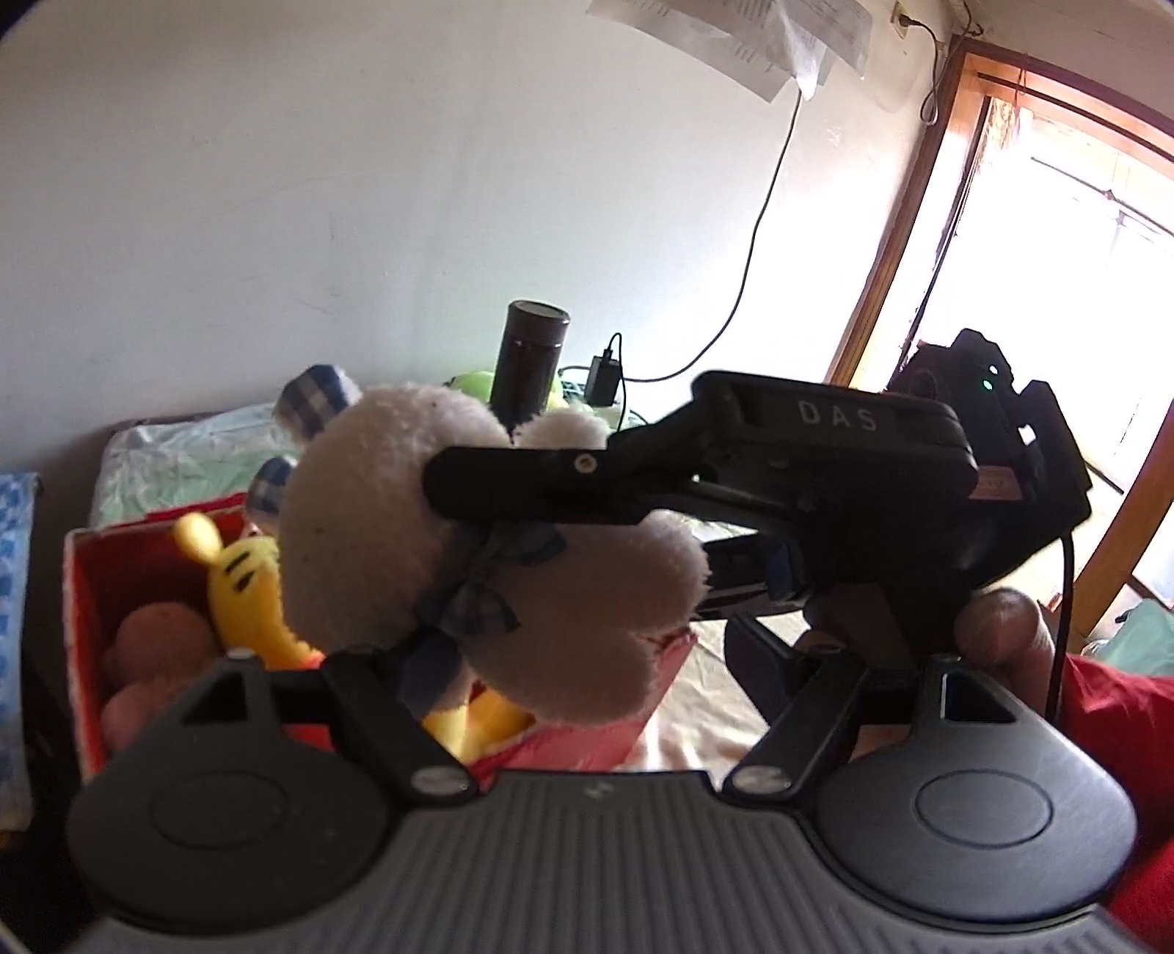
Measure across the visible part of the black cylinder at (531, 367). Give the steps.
Actual span ≈ 5.6 cm
Endpoints: (497, 359), (554, 374)
Span in pixels = √((554 - 497)² + (374 - 359)²) = 59 px
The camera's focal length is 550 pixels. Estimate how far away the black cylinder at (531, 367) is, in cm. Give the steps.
Depth = focal length · actual span / span in pixels = 550 · 5.6 / 59 = 52.2 cm
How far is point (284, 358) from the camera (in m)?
0.56
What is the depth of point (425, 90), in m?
0.48
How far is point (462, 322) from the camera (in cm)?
70.7
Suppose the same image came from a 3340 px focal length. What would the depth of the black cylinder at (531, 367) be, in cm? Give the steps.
Depth = focal length · actual span / span in pixels = 3340 · 5.6 / 59 = 317.0 cm
